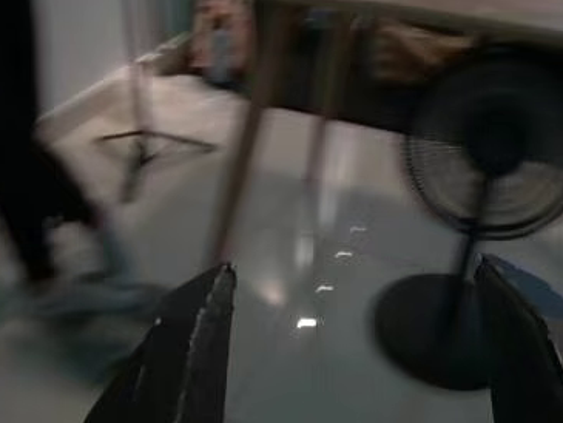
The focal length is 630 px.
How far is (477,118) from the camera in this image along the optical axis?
1002 mm

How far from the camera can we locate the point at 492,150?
1.003 meters

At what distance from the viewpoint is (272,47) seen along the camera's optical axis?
97.1cm

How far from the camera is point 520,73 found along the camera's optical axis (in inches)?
38.01

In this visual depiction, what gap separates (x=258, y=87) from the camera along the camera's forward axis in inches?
39.61

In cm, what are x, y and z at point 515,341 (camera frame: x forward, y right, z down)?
(8.5, 3.2, 1.8)

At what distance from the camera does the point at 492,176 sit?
3.301 ft

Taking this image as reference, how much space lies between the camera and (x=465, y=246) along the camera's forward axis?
3.608ft

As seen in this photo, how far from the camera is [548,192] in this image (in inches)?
39.57

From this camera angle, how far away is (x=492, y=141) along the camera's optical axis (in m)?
1.002
